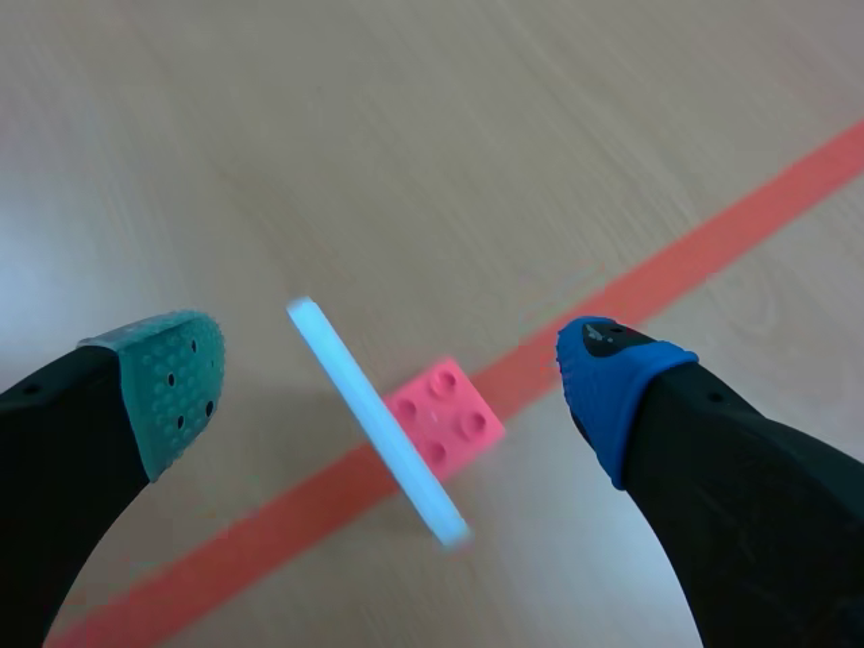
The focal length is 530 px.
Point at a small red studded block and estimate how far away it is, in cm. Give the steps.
Location: (446, 417)
Opposite edges: (418, 376), (473, 458)
Size in the image = √((473 − 418)² + (458 − 376)²) = 99 px
Actual size ≈ 3.4 cm
Distance from the camera = focal length × actual size / size in the image = 530 × 3.4 / 99 = 18.2 cm
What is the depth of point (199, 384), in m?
0.121
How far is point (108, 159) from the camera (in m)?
0.227
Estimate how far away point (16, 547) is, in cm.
7.7
